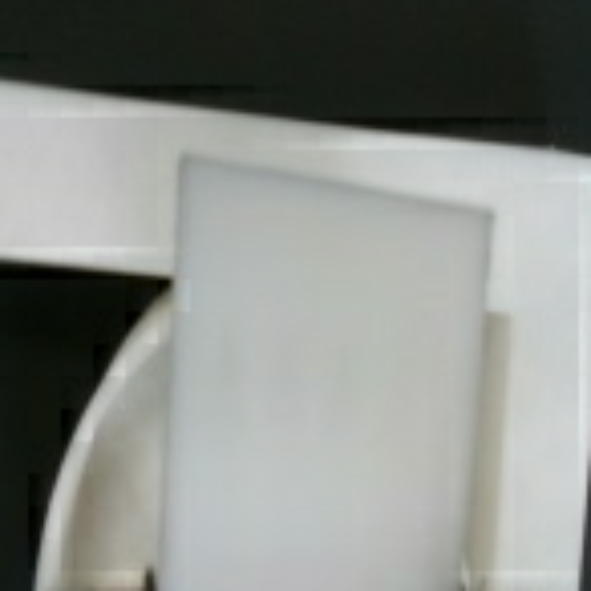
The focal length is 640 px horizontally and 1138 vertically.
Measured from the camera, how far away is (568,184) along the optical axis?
14.3 centimetres

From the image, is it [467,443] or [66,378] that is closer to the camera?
[467,443]

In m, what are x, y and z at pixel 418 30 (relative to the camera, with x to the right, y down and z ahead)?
(0.031, -0.038, 0.165)

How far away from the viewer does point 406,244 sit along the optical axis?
0.108 metres

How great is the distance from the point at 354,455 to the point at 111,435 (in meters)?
0.077

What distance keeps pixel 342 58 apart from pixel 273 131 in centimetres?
3.7

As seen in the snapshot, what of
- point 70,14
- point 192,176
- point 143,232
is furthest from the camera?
point 70,14

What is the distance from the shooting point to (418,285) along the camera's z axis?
10.8cm

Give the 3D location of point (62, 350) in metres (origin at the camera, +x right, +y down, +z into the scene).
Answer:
(-0.061, 0.008, 0.165)

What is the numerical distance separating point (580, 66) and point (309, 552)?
0.362ft

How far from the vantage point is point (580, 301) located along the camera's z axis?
145 mm

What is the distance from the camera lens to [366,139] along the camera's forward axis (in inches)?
5.39

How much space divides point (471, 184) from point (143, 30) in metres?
0.082

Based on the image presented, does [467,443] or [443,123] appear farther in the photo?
[443,123]

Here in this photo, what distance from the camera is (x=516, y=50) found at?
6.61 inches

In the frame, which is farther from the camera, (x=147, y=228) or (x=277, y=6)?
(x=277, y=6)

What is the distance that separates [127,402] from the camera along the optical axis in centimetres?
15.8

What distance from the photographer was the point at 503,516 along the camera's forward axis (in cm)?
14.9

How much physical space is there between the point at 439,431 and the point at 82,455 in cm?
8.0

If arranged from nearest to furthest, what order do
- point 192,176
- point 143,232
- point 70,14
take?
1. point 192,176
2. point 143,232
3. point 70,14

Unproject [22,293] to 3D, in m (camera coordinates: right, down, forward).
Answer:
(-0.071, 0.000, 0.163)

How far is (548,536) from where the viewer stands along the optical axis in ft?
0.491

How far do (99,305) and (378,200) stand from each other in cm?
8.8
